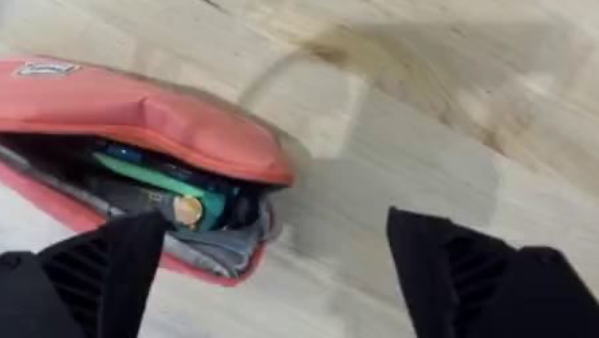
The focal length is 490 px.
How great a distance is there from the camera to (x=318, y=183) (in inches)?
14.09

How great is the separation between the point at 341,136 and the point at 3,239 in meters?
0.278

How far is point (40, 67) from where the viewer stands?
1.023 feet

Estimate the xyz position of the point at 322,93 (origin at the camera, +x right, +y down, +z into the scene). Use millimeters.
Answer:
(15, -53, 345)

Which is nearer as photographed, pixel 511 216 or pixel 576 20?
pixel 576 20

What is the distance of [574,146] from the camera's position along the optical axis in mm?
346

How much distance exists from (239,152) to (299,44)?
0.105 meters

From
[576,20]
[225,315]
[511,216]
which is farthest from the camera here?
[225,315]

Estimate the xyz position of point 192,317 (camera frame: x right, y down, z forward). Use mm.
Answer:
(-86, 119, 384)

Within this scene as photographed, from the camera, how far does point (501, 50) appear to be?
13.21 inches

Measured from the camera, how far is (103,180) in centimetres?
33.4

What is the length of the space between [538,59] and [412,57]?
0.082 meters

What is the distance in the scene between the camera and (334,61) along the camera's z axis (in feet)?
1.117

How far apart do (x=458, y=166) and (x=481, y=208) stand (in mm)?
35

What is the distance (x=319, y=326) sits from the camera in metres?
0.381

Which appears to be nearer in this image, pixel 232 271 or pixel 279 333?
pixel 232 271

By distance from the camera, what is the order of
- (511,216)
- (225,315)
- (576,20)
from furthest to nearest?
(225,315)
(511,216)
(576,20)

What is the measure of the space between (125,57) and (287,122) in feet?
0.407

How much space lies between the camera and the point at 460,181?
0.354 metres

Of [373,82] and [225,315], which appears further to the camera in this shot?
[225,315]

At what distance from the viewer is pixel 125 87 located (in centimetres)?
28.1

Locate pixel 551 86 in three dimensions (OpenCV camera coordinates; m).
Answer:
(0.167, -0.055, 0.339)

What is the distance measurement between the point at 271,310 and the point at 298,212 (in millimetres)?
83
